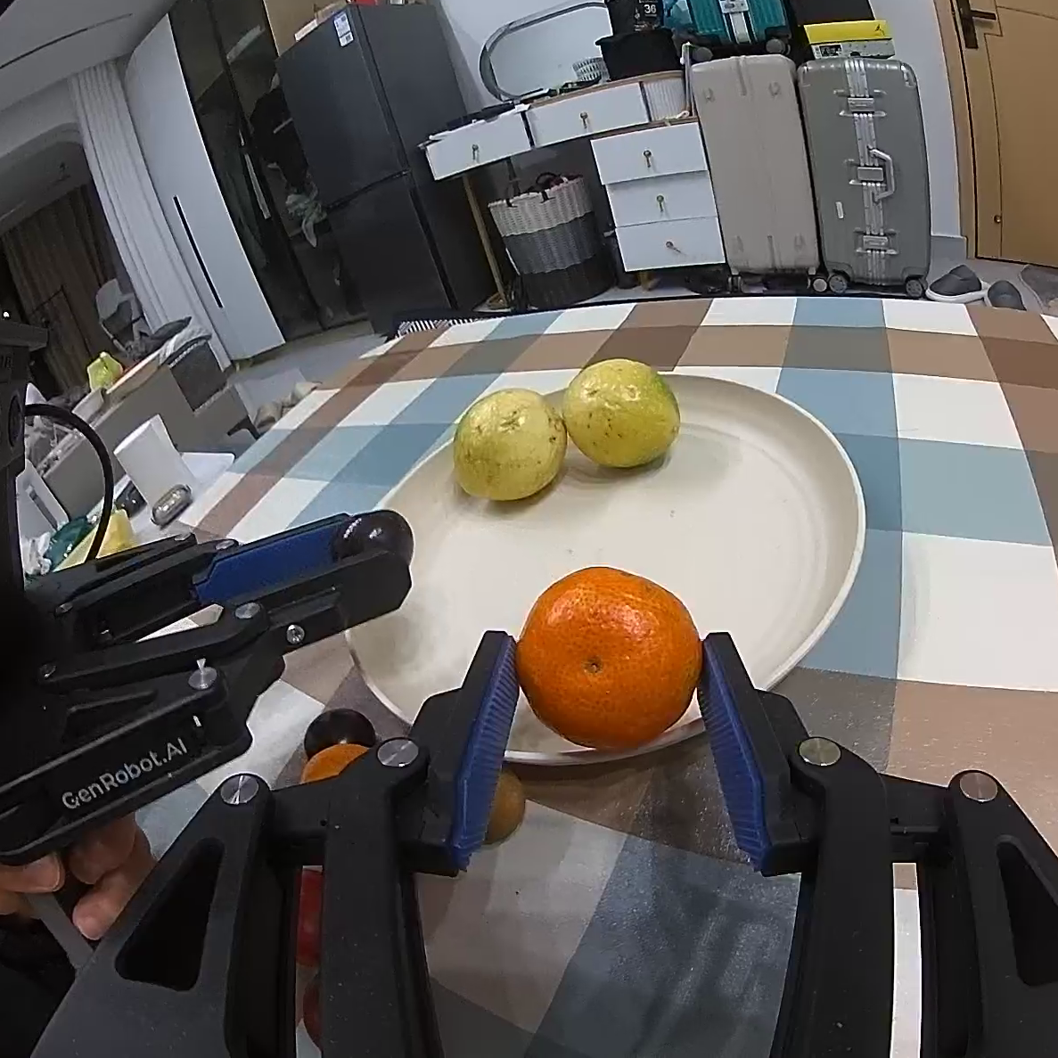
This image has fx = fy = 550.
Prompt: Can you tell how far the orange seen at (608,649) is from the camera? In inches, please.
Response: 4.3

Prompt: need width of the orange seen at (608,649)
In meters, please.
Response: 0.039

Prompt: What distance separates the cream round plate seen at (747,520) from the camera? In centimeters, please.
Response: 20.6

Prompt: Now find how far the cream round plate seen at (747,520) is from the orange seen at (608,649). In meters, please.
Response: 0.115

